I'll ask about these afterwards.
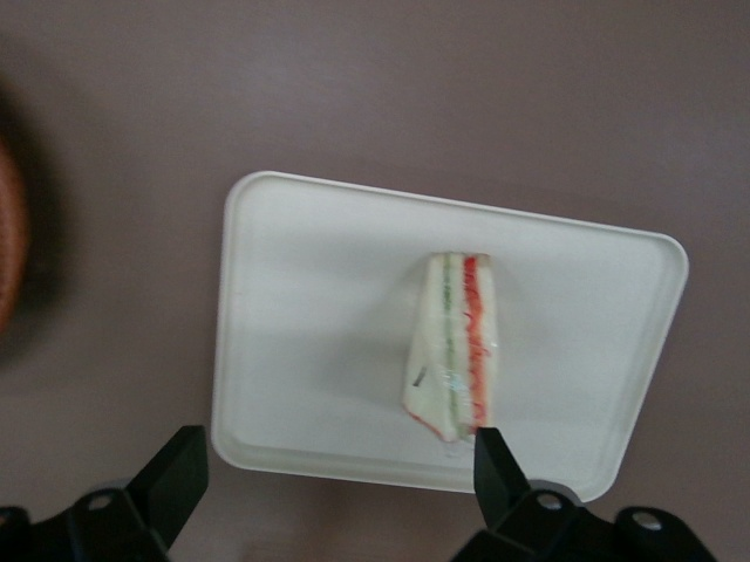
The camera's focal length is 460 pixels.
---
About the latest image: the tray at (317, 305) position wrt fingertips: Left by 1.5 inches, up by 0.0 inches and forward by 8.7 inches
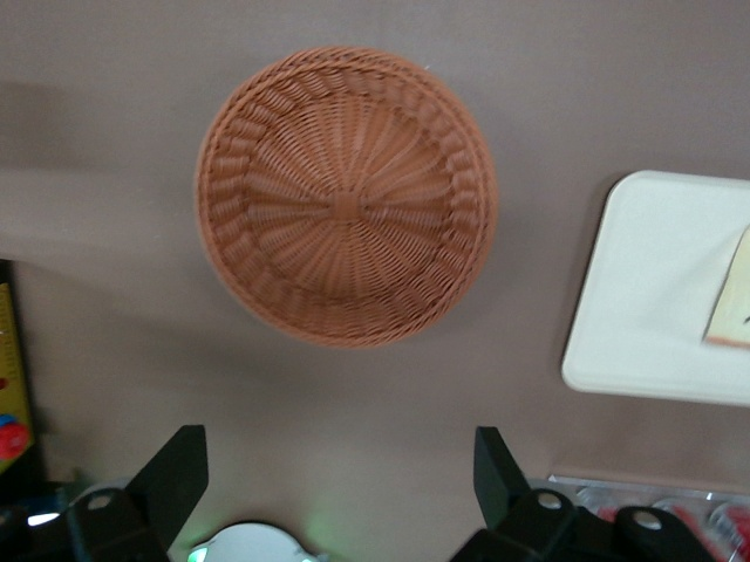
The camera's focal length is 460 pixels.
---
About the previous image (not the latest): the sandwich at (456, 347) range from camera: 12.3 inches
